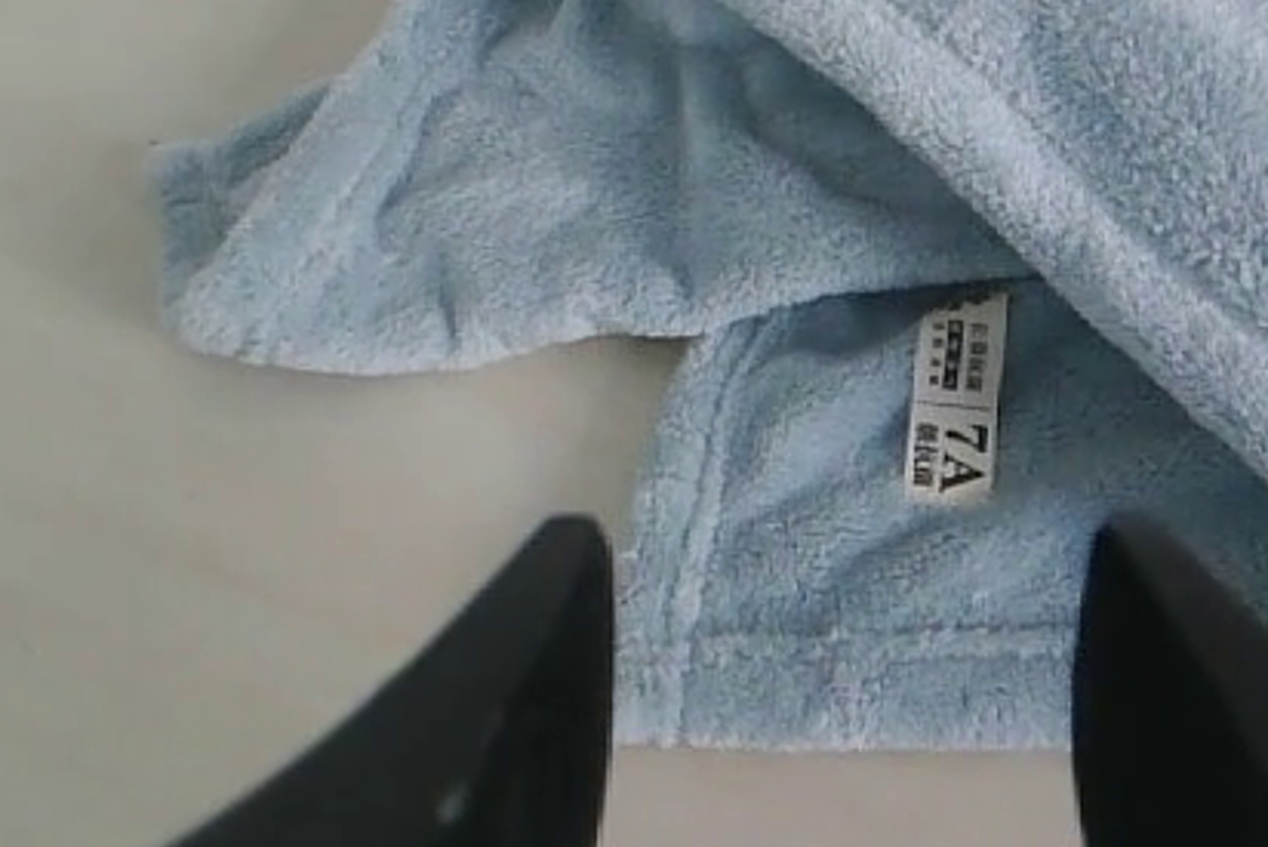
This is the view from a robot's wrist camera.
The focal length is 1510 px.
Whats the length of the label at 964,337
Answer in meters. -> 0.049 m
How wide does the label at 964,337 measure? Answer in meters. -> 0.021 m
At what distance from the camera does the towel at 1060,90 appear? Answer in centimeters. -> 34.0 cm
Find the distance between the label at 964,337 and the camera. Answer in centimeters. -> 36.3 cm
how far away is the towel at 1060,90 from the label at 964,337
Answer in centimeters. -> 6.5 cm
